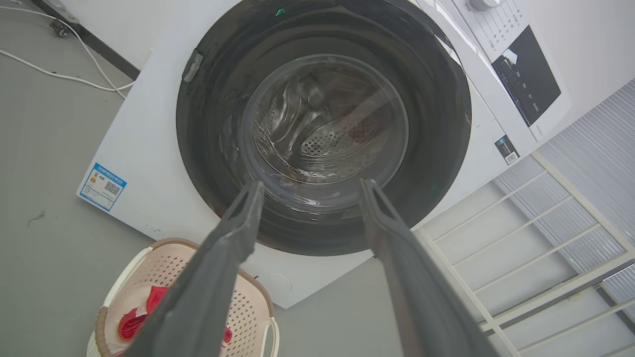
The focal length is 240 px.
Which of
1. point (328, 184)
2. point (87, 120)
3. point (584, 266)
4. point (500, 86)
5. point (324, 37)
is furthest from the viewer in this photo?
point (584, 266)

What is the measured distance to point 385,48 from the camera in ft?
1.18

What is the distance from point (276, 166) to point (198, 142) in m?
0.17

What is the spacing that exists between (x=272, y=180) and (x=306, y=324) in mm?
542

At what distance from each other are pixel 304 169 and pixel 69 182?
0.56 meters

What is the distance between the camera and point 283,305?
2.380 ft

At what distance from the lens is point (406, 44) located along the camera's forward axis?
0.35 metres

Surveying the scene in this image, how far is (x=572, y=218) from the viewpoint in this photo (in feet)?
4.76

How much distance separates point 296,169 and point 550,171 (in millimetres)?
1852

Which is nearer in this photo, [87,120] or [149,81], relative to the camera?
[149,81]

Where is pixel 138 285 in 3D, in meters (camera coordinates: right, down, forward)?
(-0.353, 0.227, 0.483)

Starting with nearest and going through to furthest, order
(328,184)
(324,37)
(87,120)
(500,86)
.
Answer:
(324,37)
(500,86)
(328,184)
(87,120)

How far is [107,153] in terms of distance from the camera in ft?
1.55

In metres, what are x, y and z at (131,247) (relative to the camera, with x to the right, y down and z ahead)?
(-0.428, 0.175, 0.566)

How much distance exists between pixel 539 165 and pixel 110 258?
222.1cm

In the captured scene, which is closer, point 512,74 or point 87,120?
point 512,74

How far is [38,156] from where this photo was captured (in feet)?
1.79

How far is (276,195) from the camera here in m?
0.53

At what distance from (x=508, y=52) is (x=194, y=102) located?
520 millimetres

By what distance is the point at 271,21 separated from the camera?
13.35 inches

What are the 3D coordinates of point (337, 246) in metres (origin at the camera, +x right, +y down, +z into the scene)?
(0.047, 0.160, 0.534)

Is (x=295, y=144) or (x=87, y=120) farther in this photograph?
(x=87, y=120)

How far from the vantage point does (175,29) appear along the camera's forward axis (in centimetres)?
36.5
